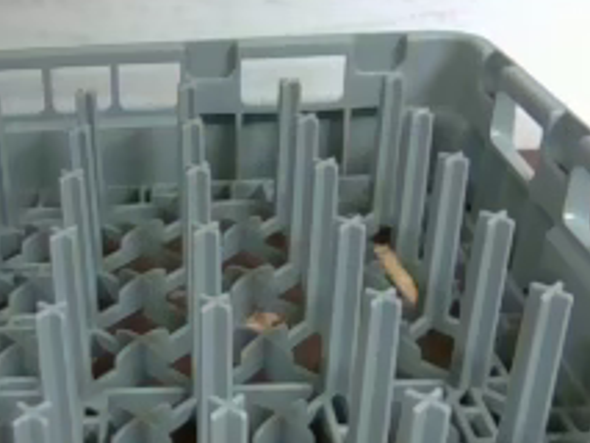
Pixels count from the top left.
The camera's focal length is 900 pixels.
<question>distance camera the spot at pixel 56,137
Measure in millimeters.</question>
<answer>500</answer>
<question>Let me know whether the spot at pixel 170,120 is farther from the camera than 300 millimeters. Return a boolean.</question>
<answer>true</answer>
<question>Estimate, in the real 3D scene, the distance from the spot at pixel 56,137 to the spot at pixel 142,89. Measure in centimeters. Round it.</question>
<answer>8</answer>
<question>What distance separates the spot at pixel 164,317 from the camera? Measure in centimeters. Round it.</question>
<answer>41</answer>
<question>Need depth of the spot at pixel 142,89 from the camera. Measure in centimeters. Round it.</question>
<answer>56</answer>
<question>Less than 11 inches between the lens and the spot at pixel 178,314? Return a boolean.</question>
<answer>false</answer>
